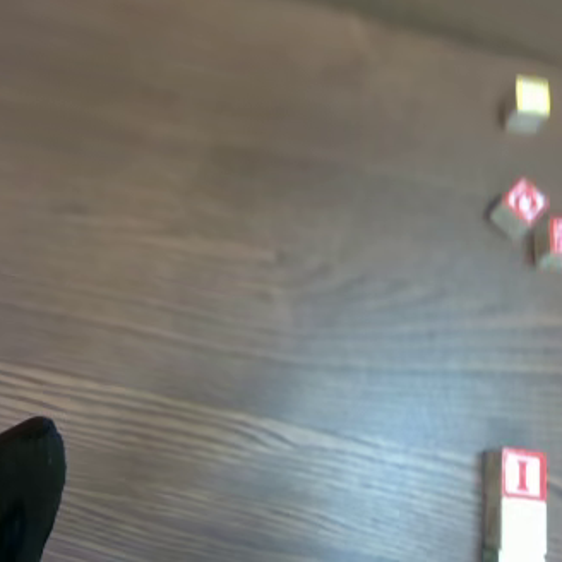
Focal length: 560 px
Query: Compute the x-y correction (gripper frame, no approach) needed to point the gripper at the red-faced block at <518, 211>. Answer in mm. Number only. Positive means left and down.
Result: -133, 88
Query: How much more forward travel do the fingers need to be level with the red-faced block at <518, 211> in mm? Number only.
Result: 333
